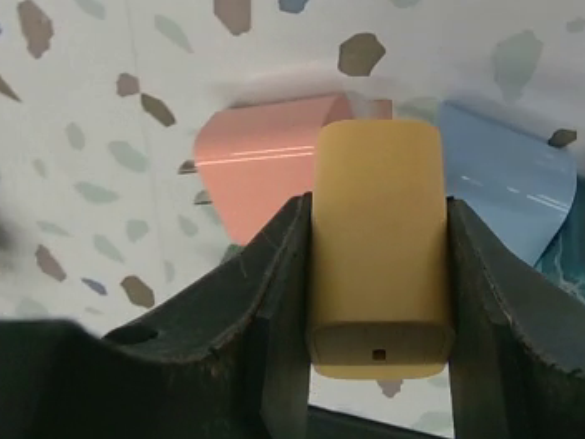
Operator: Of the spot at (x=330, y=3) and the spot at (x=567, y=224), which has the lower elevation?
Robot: The spot at (x=330, y=3)
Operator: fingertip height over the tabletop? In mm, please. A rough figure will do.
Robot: Around 55 mm
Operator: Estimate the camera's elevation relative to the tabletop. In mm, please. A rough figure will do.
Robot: Around 167 mm
